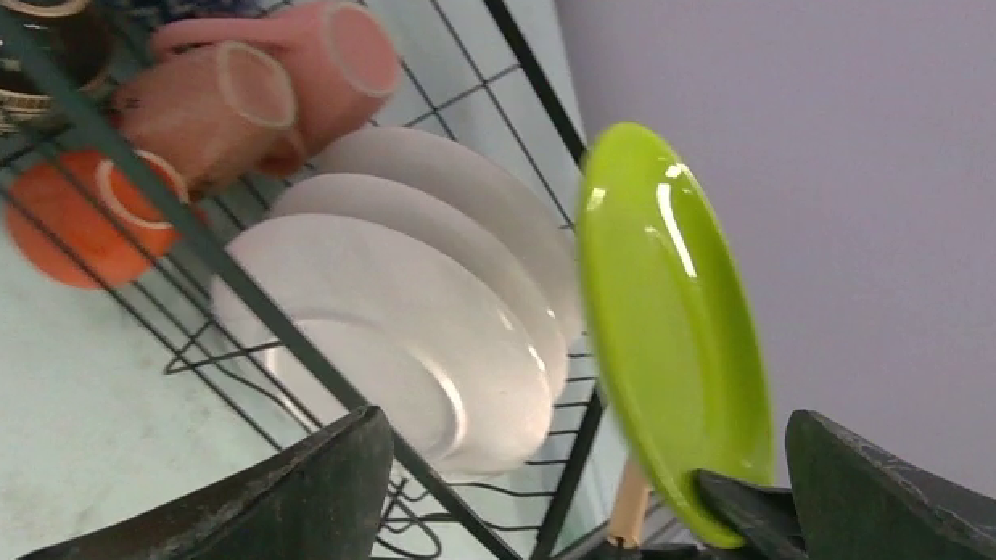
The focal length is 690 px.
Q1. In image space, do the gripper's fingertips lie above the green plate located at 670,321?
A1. No.

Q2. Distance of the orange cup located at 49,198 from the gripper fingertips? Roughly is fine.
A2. ~288 mm.

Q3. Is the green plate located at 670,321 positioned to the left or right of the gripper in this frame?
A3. Right.

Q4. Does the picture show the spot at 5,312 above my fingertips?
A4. Yes.

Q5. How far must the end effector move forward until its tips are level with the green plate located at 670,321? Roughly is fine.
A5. ~92 mm.

